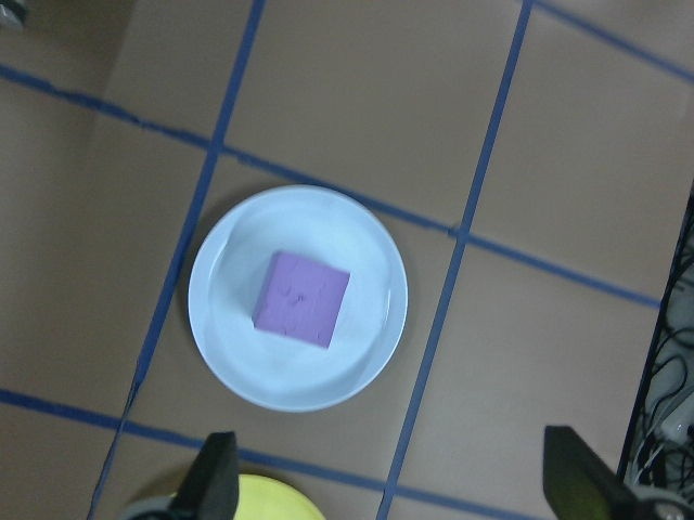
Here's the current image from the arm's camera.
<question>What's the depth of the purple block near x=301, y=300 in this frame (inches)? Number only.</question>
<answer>14.9</answer>
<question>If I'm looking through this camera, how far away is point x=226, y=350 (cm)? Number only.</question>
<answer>42.3</answer>
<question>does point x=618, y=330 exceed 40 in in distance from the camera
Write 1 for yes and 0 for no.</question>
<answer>0</answer>
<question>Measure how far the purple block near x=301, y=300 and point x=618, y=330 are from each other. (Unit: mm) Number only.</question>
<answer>342</answer>
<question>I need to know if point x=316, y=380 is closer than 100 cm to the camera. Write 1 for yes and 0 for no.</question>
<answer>1</answer>
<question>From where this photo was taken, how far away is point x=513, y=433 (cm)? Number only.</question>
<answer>48.8</answer>
